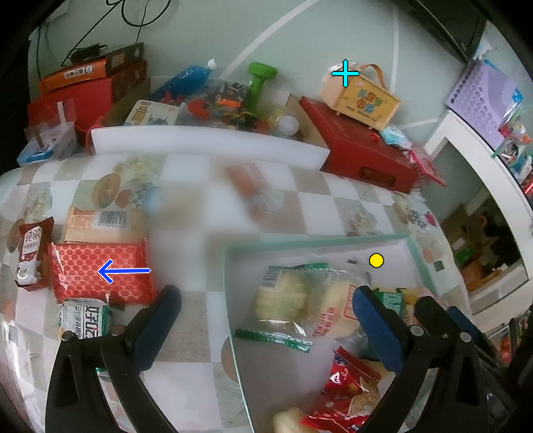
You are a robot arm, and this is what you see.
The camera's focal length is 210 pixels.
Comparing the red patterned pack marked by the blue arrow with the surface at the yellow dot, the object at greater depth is the surface at the yellow dot.
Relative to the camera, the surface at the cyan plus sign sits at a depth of 38 cm.
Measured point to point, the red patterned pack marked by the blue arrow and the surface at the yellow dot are 33 cm apart.
